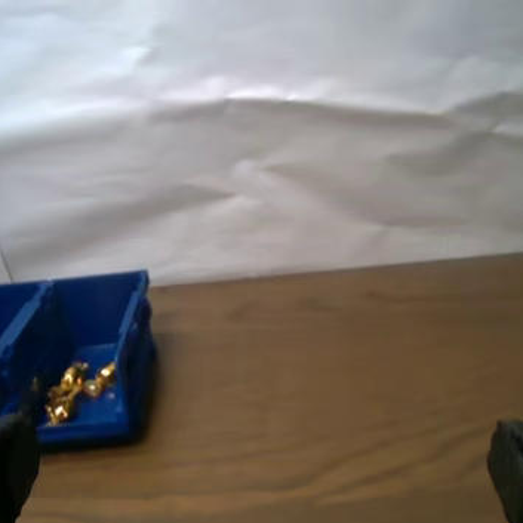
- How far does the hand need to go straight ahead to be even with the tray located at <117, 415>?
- 19.0 centimetres
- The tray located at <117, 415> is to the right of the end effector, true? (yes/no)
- no
